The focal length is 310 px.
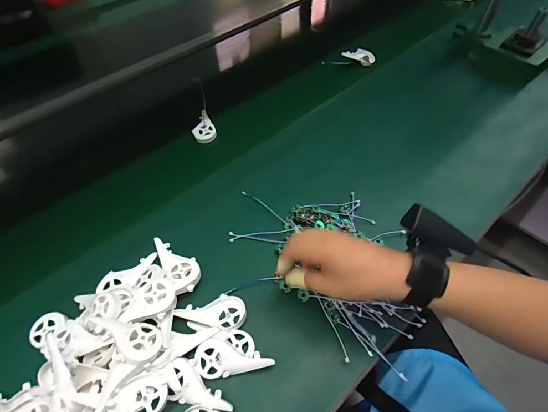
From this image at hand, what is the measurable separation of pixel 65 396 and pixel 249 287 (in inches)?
9.12

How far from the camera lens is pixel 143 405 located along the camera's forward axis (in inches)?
13.56

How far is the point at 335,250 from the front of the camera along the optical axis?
0.32m

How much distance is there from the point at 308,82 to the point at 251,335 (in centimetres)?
61.3

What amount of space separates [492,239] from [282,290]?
1236 mm

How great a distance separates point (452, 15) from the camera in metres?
0.97

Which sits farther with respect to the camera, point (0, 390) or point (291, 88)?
point (291, 88)

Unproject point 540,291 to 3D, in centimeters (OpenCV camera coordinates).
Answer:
(25.8, 8.3, 30.2)

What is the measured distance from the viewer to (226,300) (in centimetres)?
42.4

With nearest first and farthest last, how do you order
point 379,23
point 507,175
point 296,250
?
1. point 296,250
2. point 507,175
3. point 379,23

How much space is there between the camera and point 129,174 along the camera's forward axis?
57.8 centimetres

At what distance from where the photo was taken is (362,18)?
119.8 cm

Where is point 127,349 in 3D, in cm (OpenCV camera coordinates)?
(-16.3, 16.0, 34.8)

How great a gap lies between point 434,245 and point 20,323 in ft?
1.67

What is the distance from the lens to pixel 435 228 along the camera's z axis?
0.33 m

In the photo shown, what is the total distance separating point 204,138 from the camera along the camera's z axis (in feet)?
2.08

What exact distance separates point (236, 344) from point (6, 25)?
1.19 m

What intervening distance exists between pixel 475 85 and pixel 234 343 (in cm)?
78.5

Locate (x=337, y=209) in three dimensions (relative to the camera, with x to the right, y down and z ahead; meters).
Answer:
(0.103, 0.006, 0.511)

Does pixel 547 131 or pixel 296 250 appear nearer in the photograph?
pixel 296 250

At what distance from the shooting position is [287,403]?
0.36 m

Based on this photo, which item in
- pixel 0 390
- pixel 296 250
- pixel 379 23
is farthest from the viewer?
pixel 379 23

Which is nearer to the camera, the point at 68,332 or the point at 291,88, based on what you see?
the point at 68,332
